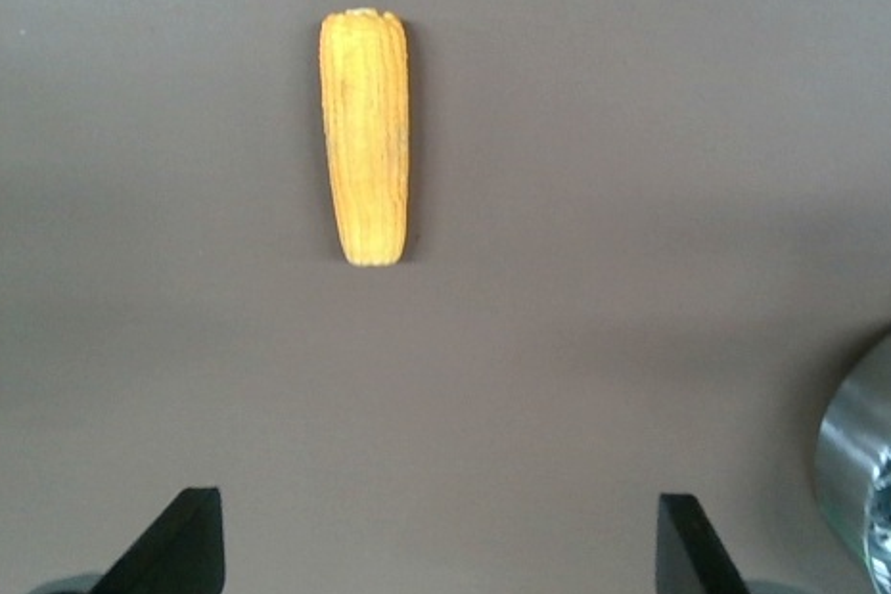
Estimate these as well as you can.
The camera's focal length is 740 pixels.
**In this image, should the gripper shift left or right to widen the gap between itself and the corn?**
right

**I need the gripper to get away from the corn. In the image, should it go down or up?**
down

